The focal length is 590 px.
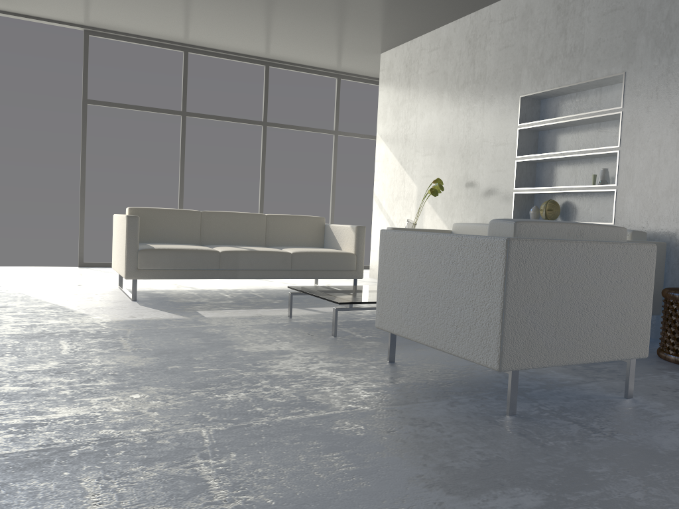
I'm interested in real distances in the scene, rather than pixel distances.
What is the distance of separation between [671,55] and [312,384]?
9.77 feet

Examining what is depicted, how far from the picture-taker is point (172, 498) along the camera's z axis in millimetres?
1280

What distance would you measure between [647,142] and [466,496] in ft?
10.1

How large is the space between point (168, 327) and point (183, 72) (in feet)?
13.9

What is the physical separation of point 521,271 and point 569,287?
230mm

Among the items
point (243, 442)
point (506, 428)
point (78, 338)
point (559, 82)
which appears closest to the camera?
point (243, 442)

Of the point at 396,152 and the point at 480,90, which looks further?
the point at 396,152

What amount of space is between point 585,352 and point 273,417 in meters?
1.12

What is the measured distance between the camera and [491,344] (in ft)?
6.37

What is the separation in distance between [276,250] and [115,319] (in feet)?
4.88

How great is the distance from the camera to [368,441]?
1.67 metres

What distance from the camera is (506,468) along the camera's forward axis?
1526 mm

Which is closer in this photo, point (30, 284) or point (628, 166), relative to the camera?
point (628, 166)

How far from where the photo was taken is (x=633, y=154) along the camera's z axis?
147 inches

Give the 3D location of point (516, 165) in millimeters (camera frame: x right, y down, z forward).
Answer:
(1402, -705, 4648)

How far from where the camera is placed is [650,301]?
2.22 metres

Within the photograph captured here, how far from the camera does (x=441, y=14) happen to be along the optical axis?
5.24 m

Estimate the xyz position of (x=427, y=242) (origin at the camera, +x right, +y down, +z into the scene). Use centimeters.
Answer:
(34, -4, 227)

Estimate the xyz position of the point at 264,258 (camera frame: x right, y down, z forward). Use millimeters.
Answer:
(-571, 33, 4460)

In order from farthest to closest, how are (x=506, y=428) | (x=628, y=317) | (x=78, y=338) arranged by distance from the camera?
1. (x=78, y=338)
2. (x=628, y=317)
3. (x=506, y=428)

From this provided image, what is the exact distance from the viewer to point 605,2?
155 inches

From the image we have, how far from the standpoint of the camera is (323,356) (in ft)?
8.79

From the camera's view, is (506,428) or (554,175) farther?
(554,175)
